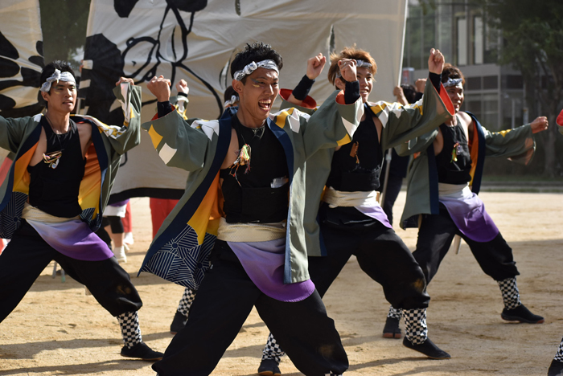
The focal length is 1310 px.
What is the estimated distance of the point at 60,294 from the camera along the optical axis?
511 inches

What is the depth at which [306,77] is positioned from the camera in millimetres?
7523

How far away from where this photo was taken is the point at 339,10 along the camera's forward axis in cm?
1485

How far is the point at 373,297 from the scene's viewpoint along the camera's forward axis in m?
12.8

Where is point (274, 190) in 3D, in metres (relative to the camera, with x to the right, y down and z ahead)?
(-0.03, 0.01, 6.16)

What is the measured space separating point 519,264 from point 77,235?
26.6ft

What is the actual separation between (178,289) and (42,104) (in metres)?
2.39

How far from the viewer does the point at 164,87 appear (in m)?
5.71

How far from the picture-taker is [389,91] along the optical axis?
14992 mm

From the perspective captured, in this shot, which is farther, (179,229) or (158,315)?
(158,315)

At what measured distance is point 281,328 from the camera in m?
5.93

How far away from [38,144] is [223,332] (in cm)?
296

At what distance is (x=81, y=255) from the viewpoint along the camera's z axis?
8.20 m

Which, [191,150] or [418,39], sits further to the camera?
[418,39]

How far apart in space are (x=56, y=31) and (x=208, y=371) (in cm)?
2509

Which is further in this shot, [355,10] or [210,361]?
[355,10]

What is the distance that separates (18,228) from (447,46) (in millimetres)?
51417

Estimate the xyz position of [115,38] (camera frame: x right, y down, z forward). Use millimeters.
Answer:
(-1821, -1645, 14312)

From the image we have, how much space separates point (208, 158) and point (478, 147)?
4.66 metres

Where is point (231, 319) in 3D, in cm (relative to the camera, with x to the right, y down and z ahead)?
(-22, 58, 572)

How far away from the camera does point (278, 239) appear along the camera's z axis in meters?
6.21

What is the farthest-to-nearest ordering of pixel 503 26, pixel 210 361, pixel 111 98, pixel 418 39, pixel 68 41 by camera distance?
pixel 418 39 → pixel 503 26 → pixel 68 41 → pixel 111 98 → pixel 210 361

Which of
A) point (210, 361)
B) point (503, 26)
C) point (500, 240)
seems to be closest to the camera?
point (210, 361)
